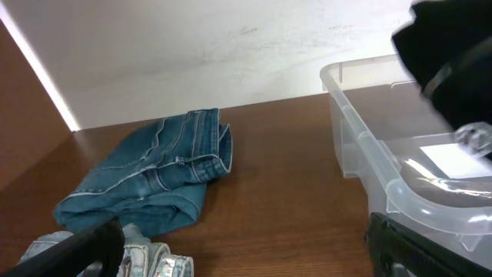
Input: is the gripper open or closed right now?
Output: it's open, with its two fingers spread apart.
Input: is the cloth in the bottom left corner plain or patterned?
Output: patterned
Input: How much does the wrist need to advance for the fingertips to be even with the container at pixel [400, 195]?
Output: Still 0.034 metres.
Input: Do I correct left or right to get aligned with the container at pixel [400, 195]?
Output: Confirmed: right.
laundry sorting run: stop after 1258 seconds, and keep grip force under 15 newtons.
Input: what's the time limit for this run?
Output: 1258 seconds
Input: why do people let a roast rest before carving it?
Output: resting helps the meat hold on to its juices when it's cut.
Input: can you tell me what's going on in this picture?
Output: a folded blue denim garment and another piece of clothing lie on a brown surface, with a clear plastic bin on the right and something dark and blurry above it.
